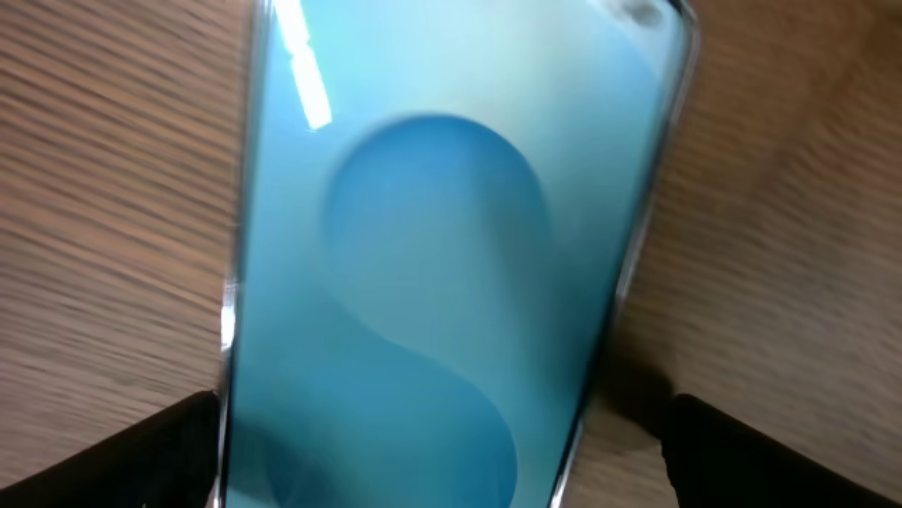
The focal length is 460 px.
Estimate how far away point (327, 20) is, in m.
0.079
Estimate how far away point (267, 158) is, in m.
0.087
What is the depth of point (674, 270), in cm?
9.2
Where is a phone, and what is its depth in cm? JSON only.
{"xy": [458, 120], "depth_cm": 8.3}
